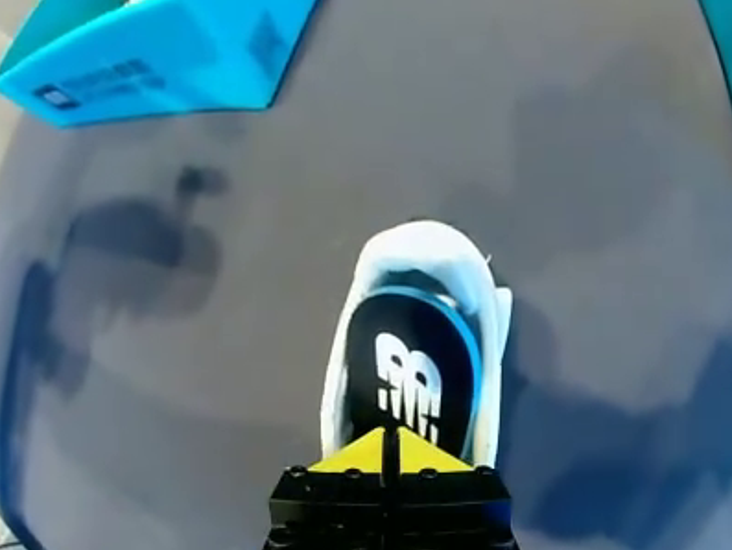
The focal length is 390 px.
Which is closer: point (502, 266), the insole @ (408, 370)? Tell me briefly.
Going with the insole @ (408, 370).
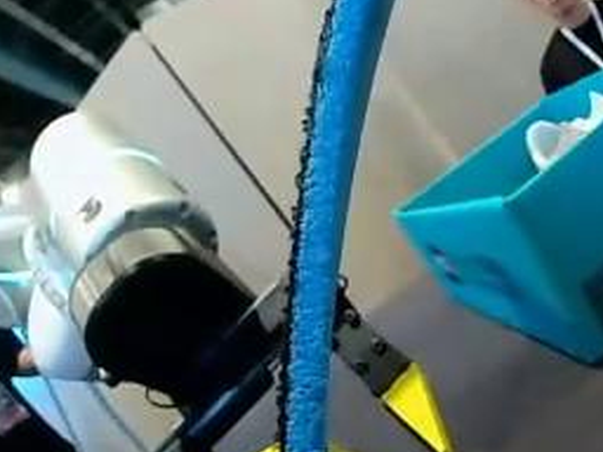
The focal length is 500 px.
Which is closer: point (8, 422), point (48, 95)? Tell me briefly.
Going with point (8, 422).
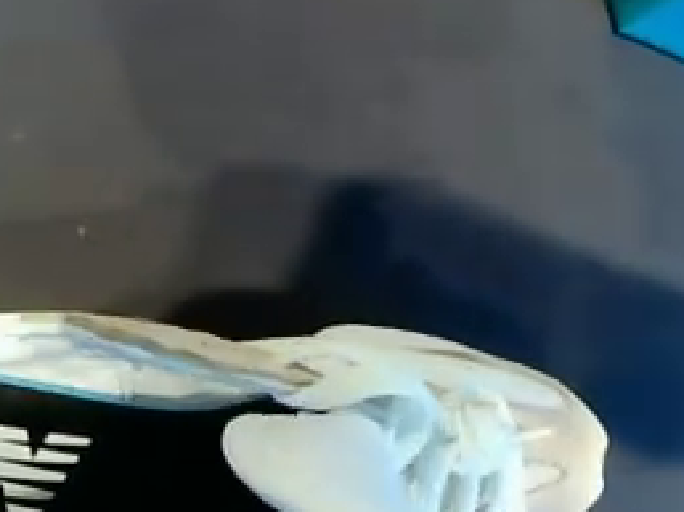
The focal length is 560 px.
Which is closer: point (41, 64), the black insole @ (35, 481)? Tell me briefly.
Going with the black insole @ (35, 481).
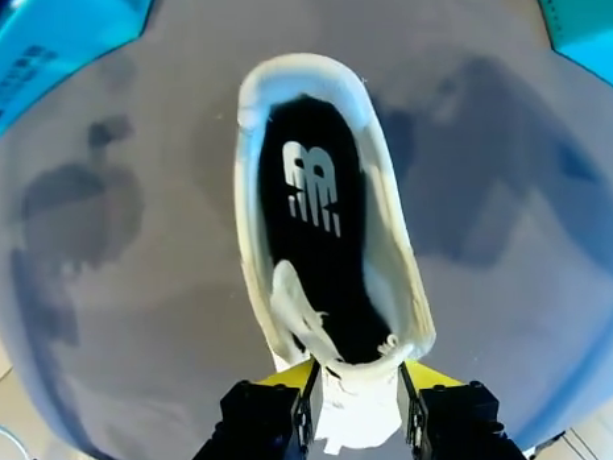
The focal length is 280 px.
Which is closer: the shoe @ (253, 198), the black insole @ (318, 216)? Tell me briefly.
Going with the shoe.
